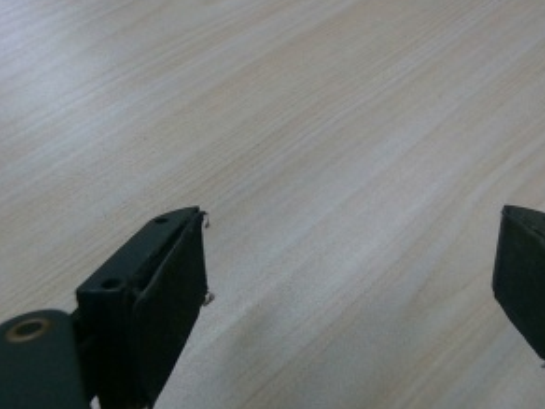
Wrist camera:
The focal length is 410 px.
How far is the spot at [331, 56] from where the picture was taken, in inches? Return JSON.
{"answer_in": 7.2}
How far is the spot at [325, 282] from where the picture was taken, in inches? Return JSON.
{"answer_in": 5.1}
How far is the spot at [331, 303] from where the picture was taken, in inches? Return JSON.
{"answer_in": 5.0}
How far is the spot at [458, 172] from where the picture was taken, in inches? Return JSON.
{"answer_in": 5.7}
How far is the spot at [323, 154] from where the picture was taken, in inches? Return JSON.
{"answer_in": 6.1}
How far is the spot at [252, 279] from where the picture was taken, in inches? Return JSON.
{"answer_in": 5.3}
